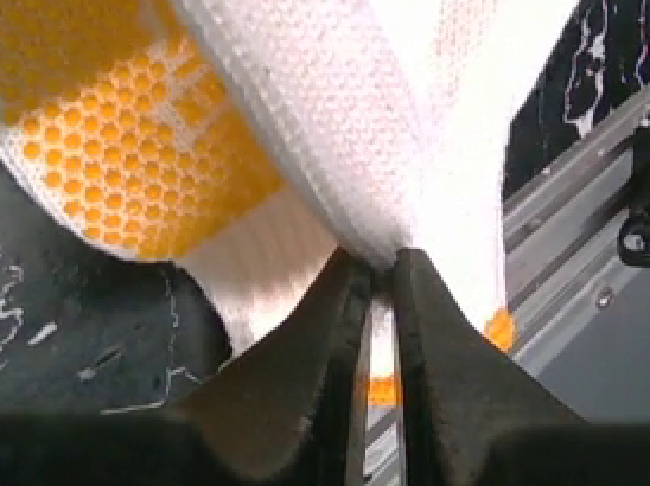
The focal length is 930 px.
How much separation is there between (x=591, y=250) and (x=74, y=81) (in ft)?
0.858

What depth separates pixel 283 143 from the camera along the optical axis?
0.441ft

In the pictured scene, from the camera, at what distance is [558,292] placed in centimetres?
35.9

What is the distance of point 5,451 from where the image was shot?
0.035 meters

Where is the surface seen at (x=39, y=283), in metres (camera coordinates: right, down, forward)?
(-0.055, 0.007, 0.186)

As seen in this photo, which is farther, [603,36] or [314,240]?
[603,36]

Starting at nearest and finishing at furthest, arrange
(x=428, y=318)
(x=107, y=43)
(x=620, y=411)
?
(x=428, y=318)
(x=107, y=43)
(x=620, y=411)

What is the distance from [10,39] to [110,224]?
0.039m

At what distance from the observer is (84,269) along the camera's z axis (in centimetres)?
19.2

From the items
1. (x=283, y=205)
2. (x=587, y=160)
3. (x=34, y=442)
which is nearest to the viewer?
(x=34, y=442)

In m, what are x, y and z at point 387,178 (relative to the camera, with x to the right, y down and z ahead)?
(0.010, -0.010, 0.144)

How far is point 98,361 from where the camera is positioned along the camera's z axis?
206 millimetres

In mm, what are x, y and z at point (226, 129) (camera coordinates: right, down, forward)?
(-18, -21, 170)

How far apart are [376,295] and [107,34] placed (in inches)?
2.40

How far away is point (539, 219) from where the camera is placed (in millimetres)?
326

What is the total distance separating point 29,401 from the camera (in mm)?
197

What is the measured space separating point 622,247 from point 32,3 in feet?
0.957

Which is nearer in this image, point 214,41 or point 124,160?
point 214,41

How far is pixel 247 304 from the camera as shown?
18.9cm

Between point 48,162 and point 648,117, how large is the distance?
0.265 m

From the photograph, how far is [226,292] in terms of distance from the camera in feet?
0.614

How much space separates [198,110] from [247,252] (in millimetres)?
32

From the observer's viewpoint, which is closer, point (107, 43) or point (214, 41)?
point (214, 41)
